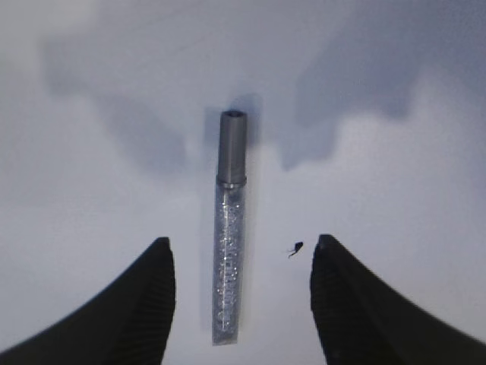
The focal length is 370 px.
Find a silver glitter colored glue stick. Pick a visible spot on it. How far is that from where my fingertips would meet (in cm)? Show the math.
Where the fingertips would meet: pixel (241, 246), depth ≈ 12.1 cm
Silver glitter colored glue stick: pixel (230, 227), depth ≈ 17.5 cm
Forward = object depth − fingertip depth = 17.5 − 12.1 = 5.4 cm
Right of the fingertips ≈ -0.5 cm
Down from the fingertips ≈ 0.2 cm
Total distance = √(forward² + right² + down²) = √(5.4² + (-0.5)² + 0.2²) = 5.4 cm
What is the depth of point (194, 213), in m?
0.186
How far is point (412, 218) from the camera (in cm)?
17.4
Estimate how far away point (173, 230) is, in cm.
19.2
